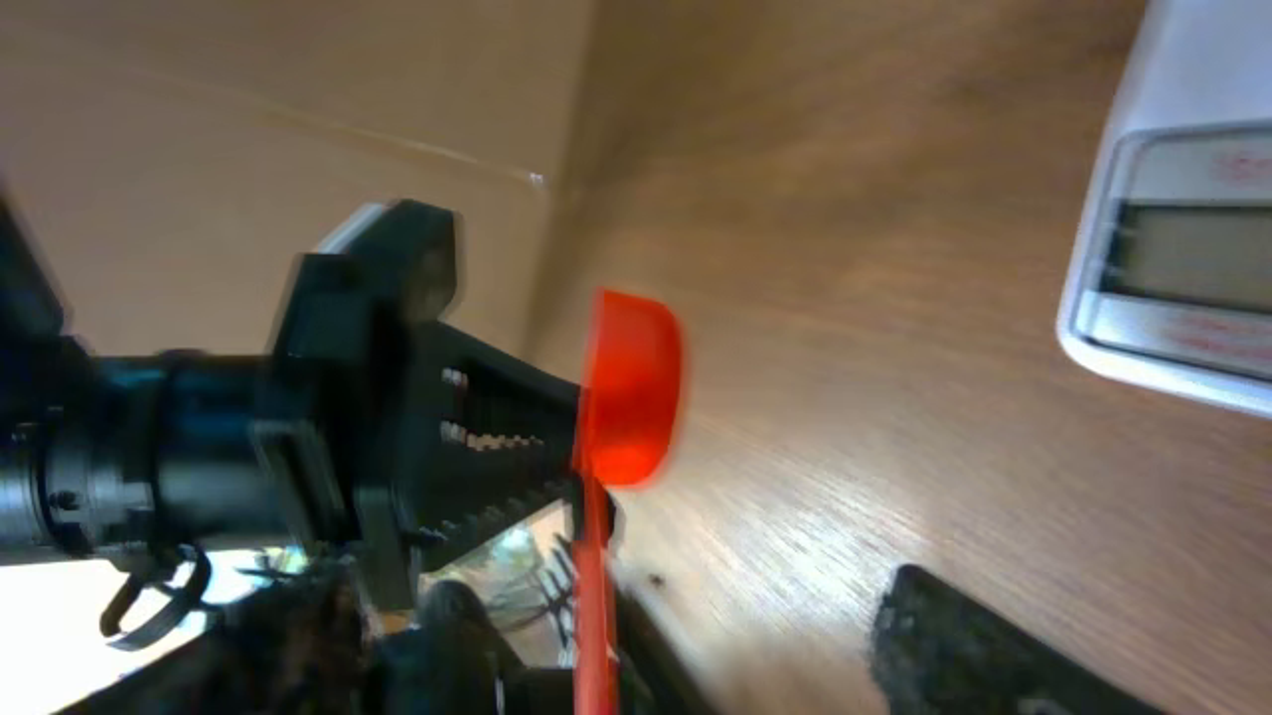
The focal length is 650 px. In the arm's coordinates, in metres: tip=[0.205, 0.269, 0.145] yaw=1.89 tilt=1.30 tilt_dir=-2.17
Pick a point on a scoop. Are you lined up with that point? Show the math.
Scoop: at (629, 408)
Spot straight below the gripper: (1227, 623)
Gap right in the image ≈ -0.052 m
Gap up in the image ≈ 0.050 m
Image right, in the arm's axes = (cos(yaw), sin(yaw)) = (cos(1.89), sin(1.89)) = (-0.314, 0.949)
Image up, in the arm's axes = (-sin(yaw), cos(yaw)) = (-0.949, -0.314)
Move = gap right * image right + gap up * image up = -0.052 * (-0.314, 0.949) + 0.050 * (-0.949, -0.314) = (-0.031, -0.065) m
Goal = tip + move = (0.205, 0.269) + (-0.031, -0.065) = (0.174, 0.204) m
Distance to move = sqrt((-0.031)^2 + (-0.065)^2) = 0.072 m
Lined up (within 0.02 m)? 0.072 >= 0.02, so no
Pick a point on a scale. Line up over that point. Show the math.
Scale: at (1163, 324)
Spot straight below the gripper: (1227, 623)
Gap right in the image ≈ 0.018 m (measured parallel to the ground, though from here the point appears left of the landing spot)
Gap up in the image ≈ 0.067 m
Image right, in the arm's axes = (cos(yaw), sin(yaw)) = (cos(1.89), sin(1.89)) = (-0.314, 0.949)
Image up, in the arm's axes = (-sin(yaw), cos(yaw)) = (-0.949, -0.314)
Move = gap right * image right + gap up * image up = 0.018 * (-0.314, 0.949) + 0.067 * (-0.949, -0.314) = (-0.069, -0.004) m
Goal = tip + move = (0.205, 0.269) + (-0.069, -0.004) = (0.136, 0.265) m
Distance to move = sqrt((-0.069)^2 + (-0.004)^2) = 0.069 m
Lined up before the move (within 0.02 m)? 0.069 >= 0.02, so no
